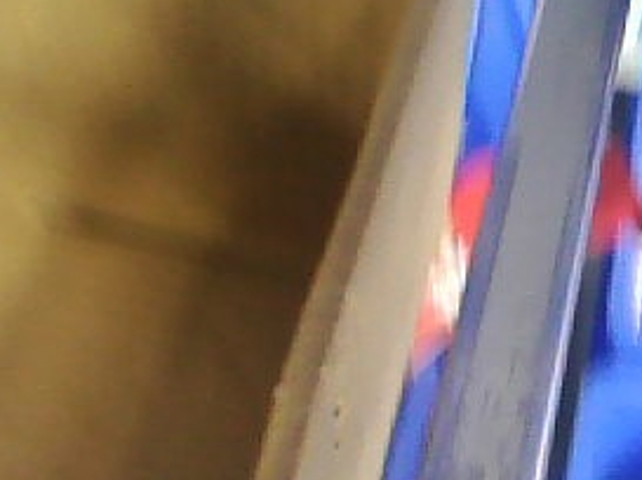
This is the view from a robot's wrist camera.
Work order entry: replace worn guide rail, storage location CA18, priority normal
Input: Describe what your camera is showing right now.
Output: It is a blurry close-up of a brownish surface on the left, a pale beige edge and a grey bar slanting across the view, and bright blue and red shapes on the right.
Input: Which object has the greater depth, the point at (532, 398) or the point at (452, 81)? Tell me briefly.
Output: The point at (532, 398).
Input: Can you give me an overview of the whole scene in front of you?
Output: The left part of the view is filled by a blurry yellowish-brown surface with dark shadows on it. A beige strip and a grey bar slant down beside it, and out-of-focus blue, red and white shapes show between and beyond them. The view is too close and blurred to say for certain what most of these things are.
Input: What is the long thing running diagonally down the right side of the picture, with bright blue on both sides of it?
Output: A grey, straight-edged bar or rail
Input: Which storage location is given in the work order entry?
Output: The storage location given is CA18.
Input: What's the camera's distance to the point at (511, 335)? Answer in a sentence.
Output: The point at (511, 335) sits about 400 mm away.
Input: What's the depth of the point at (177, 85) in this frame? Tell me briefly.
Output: Approximately 399 mm.
